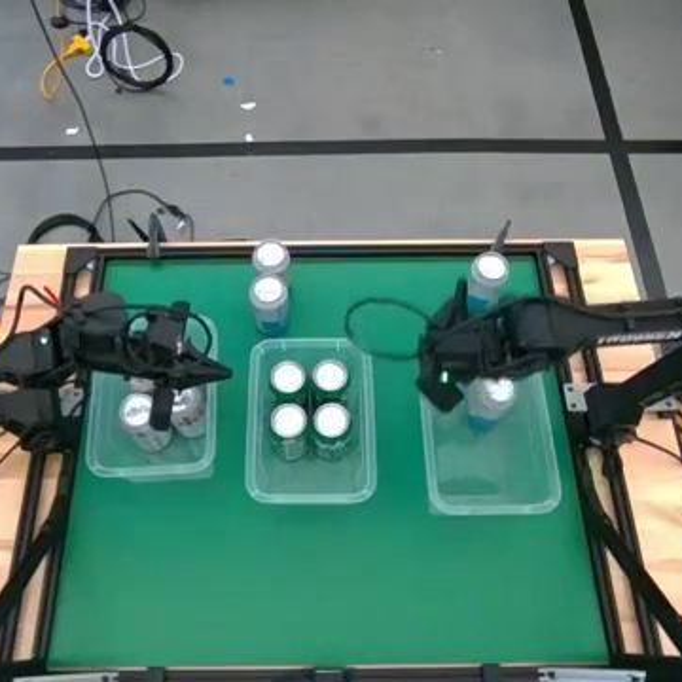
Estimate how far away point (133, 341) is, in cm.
81.7
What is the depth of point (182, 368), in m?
0.825
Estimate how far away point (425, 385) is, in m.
0.802
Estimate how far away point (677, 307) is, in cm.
64.0
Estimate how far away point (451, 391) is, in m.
0.806
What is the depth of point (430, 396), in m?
0.805
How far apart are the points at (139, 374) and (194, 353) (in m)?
0.079
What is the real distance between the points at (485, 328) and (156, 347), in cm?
40.9
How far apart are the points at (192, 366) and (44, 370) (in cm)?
18.7
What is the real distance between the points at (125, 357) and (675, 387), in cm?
72.7
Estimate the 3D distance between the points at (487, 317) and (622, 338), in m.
0.142
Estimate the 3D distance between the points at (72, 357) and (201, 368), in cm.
16.9
